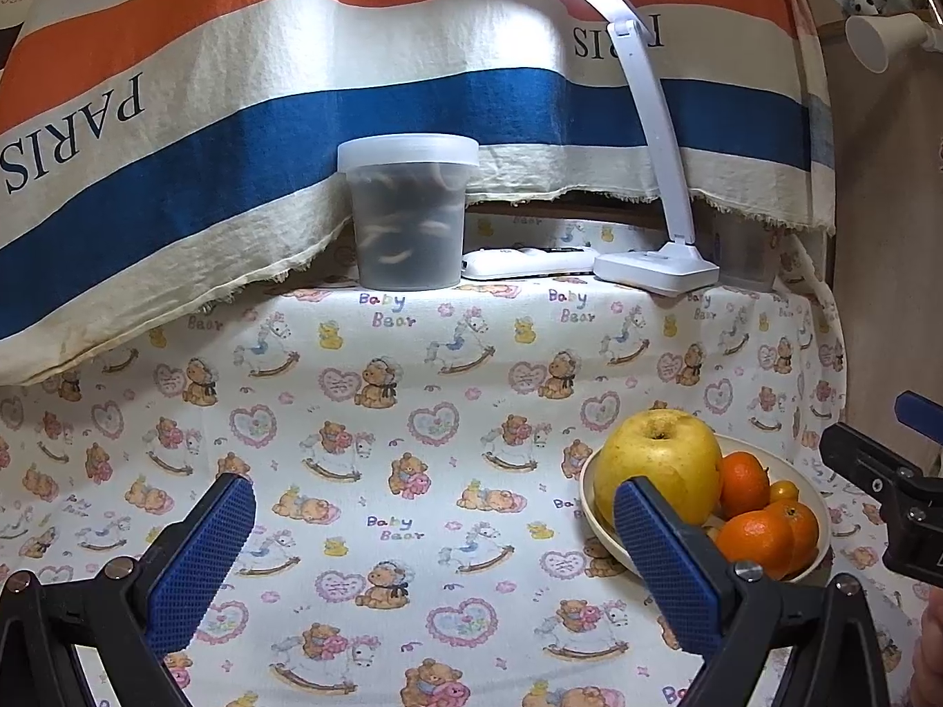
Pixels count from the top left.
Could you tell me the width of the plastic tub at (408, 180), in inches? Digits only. 3.1
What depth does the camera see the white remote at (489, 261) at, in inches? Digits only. 12.8
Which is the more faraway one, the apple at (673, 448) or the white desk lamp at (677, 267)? white desk lamp
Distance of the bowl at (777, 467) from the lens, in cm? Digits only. 25.0
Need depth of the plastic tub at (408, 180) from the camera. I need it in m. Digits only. 0.261
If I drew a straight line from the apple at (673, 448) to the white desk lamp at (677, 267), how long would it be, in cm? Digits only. 16.8
